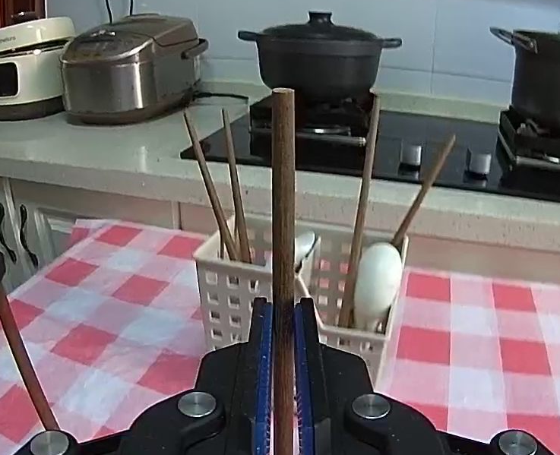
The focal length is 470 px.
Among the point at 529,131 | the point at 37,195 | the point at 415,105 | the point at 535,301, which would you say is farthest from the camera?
the point at 415,105

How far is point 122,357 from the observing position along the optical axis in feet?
1.453

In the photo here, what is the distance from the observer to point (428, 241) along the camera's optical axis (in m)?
0.584

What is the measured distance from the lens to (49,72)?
97.5cm

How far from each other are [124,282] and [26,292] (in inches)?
5.27

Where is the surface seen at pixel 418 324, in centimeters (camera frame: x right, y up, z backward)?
(15.3, -10.9, -49.9)

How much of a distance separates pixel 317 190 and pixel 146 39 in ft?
1.708

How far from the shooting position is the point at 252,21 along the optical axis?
1102 mm

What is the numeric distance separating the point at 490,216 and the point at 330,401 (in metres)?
0.517

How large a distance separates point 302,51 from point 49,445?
2.468 feet

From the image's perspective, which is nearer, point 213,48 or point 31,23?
point 31,23

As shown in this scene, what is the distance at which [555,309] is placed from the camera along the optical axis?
50.7 centimetres

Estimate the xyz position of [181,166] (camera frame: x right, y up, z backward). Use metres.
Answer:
(-0.147, 0.090, -0.683)

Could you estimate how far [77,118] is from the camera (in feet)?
3.052

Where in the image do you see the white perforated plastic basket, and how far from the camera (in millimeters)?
[236,297], 347 millimeters

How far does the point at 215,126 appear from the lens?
2.909 ft

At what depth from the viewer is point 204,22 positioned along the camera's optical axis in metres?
1.137

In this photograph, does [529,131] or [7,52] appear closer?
[529,131]
